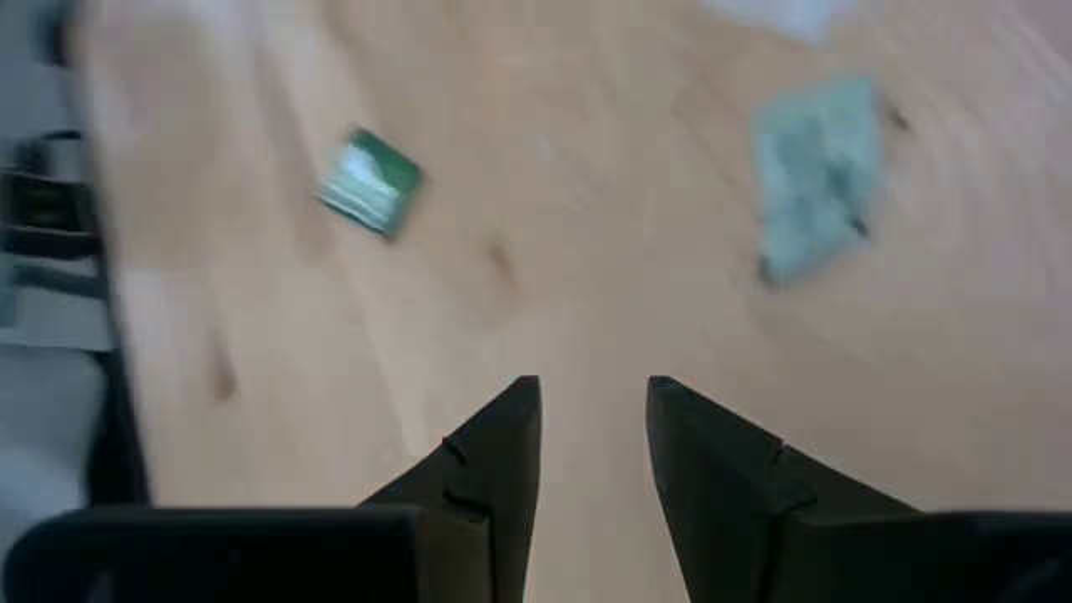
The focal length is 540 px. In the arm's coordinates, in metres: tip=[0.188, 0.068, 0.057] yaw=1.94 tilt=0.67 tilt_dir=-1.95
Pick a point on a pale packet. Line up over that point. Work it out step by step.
Pale packet: at (818, 159)
Going straight down, the gripper lands at: (683, 378)
Offset right in the image ≈ 0.039 m
Offset up in the image ≈ 0.063 m
Image right, in the arm's axes = (cos(yaw), sin(yaw)) = (cos(1.94), sin(1.94)) = (-0.361, 0.933)
Image up, in the arm's axes = (-sin(yaw), cos(yaw)) = (-0.933, -0.361)
Move = offset right * image right + offset up * image up = 0.039 * (-0.361, 0.933) + 0.063 * (-0.933, -0.361) = (-0.073, 0.014) m
New position = tip + move = (0.188, 0.068) + (-0.073, 0.014) = (0.115, 0.082) m
Distance to move = sqrt((-0.073)^2 + 0.014^2) = 0.074 m
Lined up before the move (within 0.02 m)? 0.074 >= 0.02, so no
